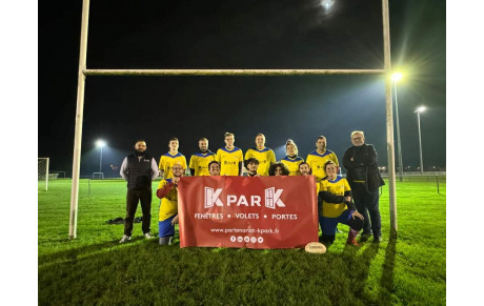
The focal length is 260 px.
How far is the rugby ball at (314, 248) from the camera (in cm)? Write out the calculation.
Endpoints: (304, 248), (326, 248)
Actual size ≈ 34.6 cm
Size in the image = 326 - 304 = 22 px
Depth = focal length · actual size / size in the image = 260 · 34.6 / 22 = 408.9 cm
